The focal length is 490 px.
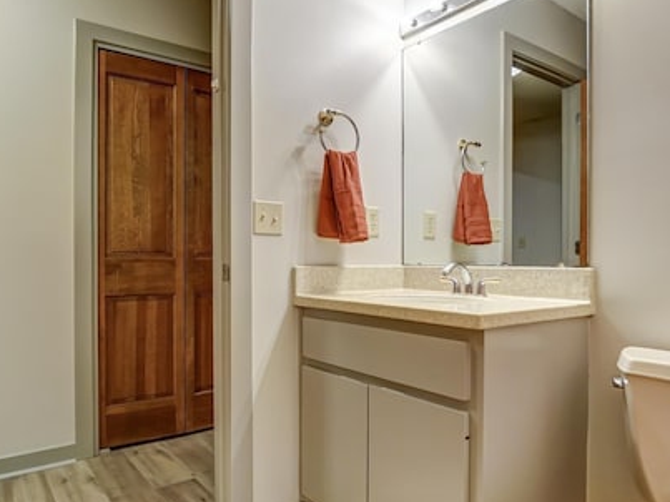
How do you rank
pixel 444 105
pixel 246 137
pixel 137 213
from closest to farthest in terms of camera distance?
pixel 246 137 < pixel 444 105 < pixel 137 213

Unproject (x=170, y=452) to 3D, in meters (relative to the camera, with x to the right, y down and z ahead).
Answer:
(-0.82, 1.01, 2.40)

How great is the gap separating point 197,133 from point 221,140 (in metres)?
1.13

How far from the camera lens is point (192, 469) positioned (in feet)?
7.26

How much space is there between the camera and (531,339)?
4.21 feet

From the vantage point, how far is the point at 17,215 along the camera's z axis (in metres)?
2.14

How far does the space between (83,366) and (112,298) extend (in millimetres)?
344

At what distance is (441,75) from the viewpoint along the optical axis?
198 centimetres

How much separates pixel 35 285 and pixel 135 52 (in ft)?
4.08

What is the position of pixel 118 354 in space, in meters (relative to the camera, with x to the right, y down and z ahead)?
(-1.09, 0.52, 2.42)

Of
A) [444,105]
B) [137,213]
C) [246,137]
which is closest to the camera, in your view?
[246,137]

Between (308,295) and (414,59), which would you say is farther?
(414,59)

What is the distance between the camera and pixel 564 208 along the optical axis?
158 centimetres

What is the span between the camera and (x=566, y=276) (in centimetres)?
154

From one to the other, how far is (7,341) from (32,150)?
86 cm

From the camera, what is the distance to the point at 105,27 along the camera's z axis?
7.72 ft

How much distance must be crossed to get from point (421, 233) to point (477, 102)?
0.55 metres

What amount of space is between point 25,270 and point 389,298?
5.41 ft

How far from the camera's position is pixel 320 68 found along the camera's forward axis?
1.83m

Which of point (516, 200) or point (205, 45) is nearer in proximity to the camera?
point (516, 200)

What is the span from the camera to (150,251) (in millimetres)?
2506

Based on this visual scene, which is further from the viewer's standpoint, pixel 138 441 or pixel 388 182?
pixel 138 441

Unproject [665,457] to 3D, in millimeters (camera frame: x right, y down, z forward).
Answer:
(752, 471, 1122)
